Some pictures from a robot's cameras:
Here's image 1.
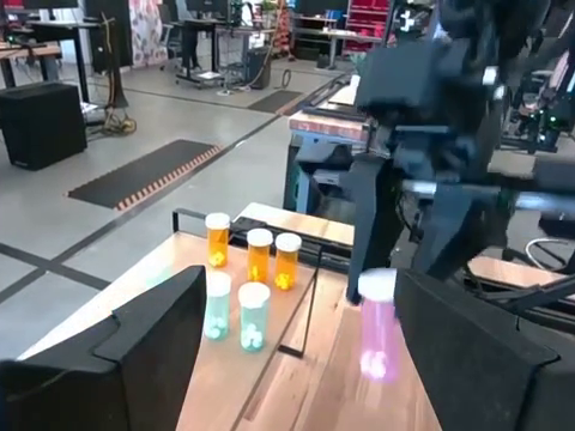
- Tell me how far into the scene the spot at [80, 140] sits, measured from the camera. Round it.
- 3.4 m
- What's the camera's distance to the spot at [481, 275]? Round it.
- 0.7 m
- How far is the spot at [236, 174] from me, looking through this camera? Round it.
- 3.2 m
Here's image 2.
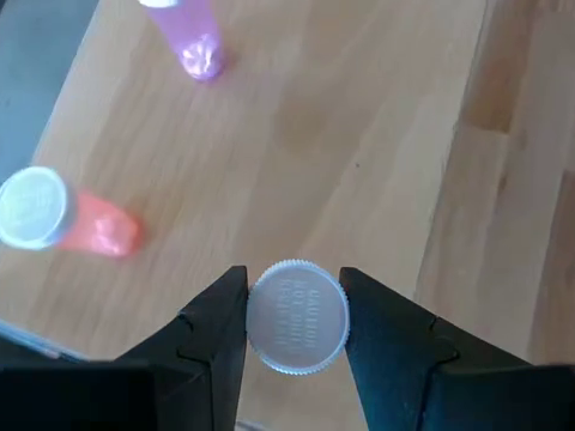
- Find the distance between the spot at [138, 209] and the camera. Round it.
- 0.2 m
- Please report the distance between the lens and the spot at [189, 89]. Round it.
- 0.2 m
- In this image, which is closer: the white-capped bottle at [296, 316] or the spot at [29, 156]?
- the white-capped bottle at [296, 316]
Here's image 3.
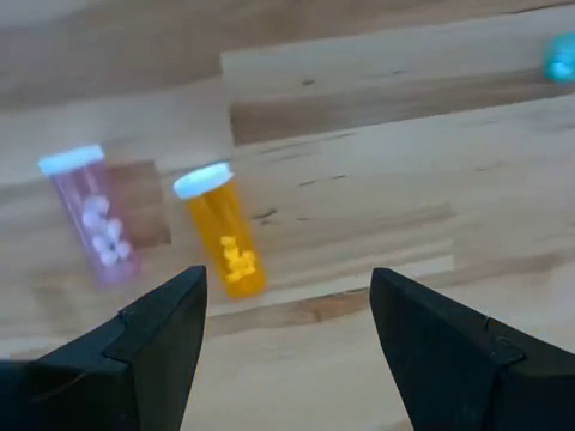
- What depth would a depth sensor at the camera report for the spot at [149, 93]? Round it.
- 0.2 m
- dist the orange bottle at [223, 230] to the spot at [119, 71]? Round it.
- 0.1 m
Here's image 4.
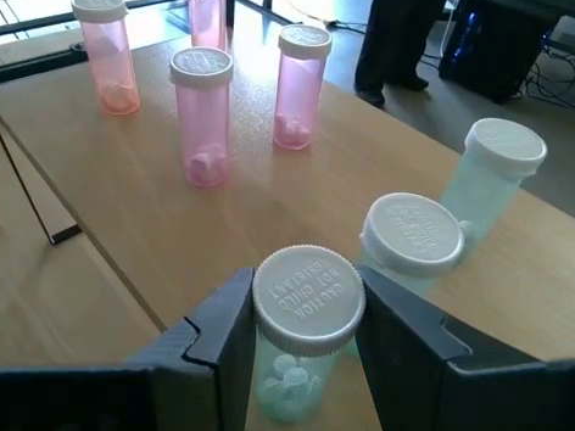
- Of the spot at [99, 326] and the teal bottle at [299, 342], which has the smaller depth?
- the teal bottle at [299, 342]
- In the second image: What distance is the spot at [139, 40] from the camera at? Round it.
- 0.2 m
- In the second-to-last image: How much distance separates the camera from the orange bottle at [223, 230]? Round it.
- 0.2 m
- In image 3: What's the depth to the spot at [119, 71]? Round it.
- 0.2 m
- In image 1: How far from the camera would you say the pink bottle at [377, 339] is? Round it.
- 0.2 m
